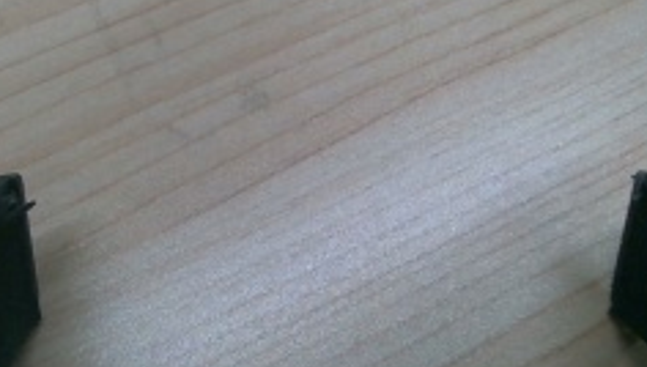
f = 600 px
What's the z-distance of point (456, 283) from the camera, in inches? Answer: 4.0 in, roughly.
How far from point (456, 283) is point (259, 168), in inches? Answer: About 1.5 in.
Estimate how far from the lens point (300, 283) is. I need it in inches. Answer: The depth is 3.9 in.
Give an estimate of the distance between point (300, 283) and point (607, 258). I need it in inches. Answer: Looks like 2.0 in.
What's the distance from my viewpoint to point (396, 239), in inches? Answer: Estimated at 4.1 in.
How far does point (396, 239) sit from point (171, 110), in inches? Answer: Estimated: 1.9 in.
How far away does point (607, 258) sit from the point where this was shot, in inches? Answer: Around 4.2 in.
